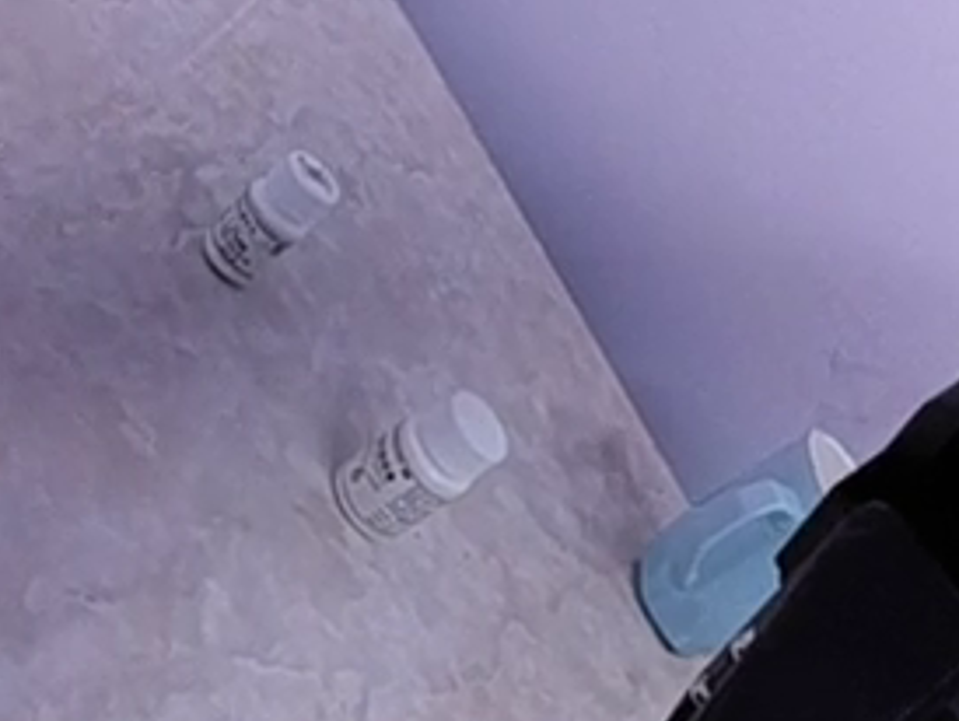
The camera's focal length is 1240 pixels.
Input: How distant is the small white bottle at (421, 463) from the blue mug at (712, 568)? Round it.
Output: 7 inches
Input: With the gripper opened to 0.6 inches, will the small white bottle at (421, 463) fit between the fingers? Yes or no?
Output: no
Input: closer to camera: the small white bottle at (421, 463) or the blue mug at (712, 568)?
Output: the small white bottle
